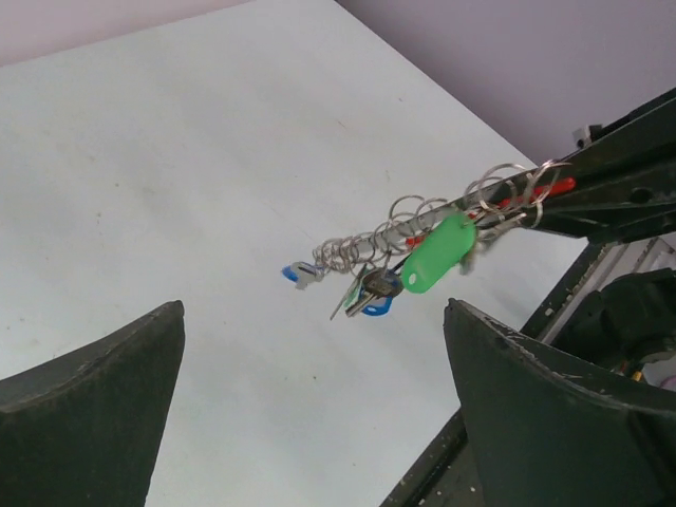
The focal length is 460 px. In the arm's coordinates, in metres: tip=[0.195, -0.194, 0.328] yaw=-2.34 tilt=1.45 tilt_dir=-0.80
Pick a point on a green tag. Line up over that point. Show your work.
Green tag: at (448, 243)
Spot straight below the gripper: (233, 462)
Offset right in the picture ≈ 0.074 m
Offset up in the picture ≈ 0.059 m
Picture right, in the arm's axes = (cos(yaw), sin(yaw)) = (cos(-2.34), sin(-2.34)) = (-0.696, -0.718)
Picture up, in the arm's axes = (-sin(yaw), cos(yaw)) = (0.718, -0.696)
Move = offset right × picture right + offset up × picture up = 0.074 × (-0.696, -0.718) + 0.059 × (0.718, -0.696) = (-0.009, -0.094) m
New position = tip + move = (0.195, -0.194) + (-0.009, -0.094) = (0.186, -0.288) m
Length of the move = √((-0.009)² + (-0.094)²) = 0.094 m
Lined up to begin with (within 0.02 m)? 0.094 ≥ 0.02, so no
